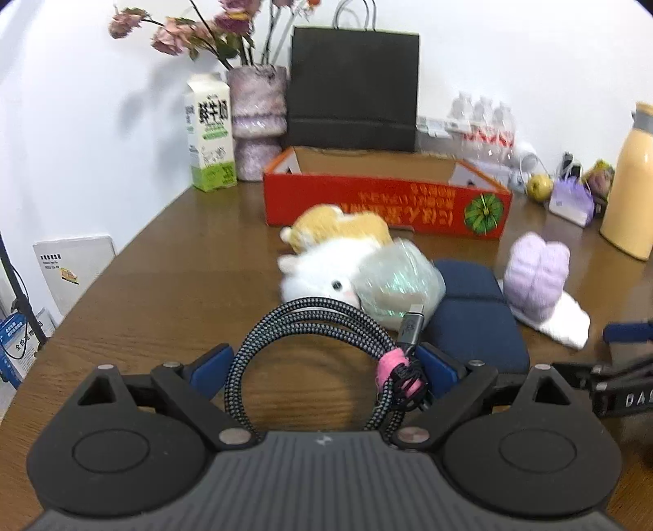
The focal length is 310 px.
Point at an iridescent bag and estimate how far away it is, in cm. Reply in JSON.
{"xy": [400, 282], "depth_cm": 18.5}
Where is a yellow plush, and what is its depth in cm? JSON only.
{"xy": [343, 225], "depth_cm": 25.8}
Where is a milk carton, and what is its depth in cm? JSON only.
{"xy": [210, 135], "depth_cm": 49.5}
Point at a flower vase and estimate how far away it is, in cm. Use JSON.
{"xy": [257, 123], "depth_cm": 52.0}
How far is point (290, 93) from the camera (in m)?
0.510
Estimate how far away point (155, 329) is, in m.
0.217
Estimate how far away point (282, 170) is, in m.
0.433
